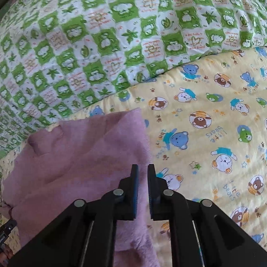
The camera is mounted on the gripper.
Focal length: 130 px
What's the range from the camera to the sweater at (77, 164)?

18.6cm

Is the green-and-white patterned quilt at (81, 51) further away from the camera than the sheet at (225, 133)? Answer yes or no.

yes

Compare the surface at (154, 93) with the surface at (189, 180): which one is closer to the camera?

the surface at (189, 180)

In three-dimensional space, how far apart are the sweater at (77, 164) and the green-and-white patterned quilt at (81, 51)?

18.6cm

